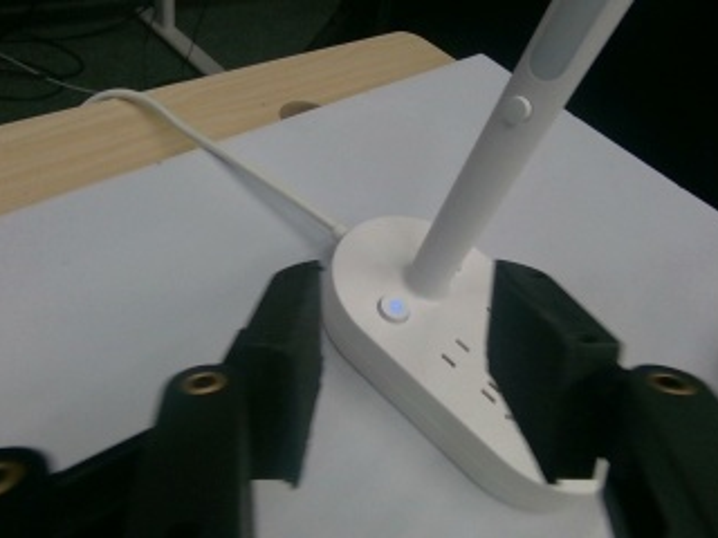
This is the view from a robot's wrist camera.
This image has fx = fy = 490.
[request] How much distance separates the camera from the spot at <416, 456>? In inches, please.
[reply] 9.0 inches
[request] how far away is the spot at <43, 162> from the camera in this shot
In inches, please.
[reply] 12.4 inches
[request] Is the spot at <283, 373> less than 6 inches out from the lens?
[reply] Yes
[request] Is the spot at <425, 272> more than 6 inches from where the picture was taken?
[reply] Yes
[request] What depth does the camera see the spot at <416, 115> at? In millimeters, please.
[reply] 422 millimeters
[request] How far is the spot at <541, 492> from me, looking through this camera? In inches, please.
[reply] 8.2 inches
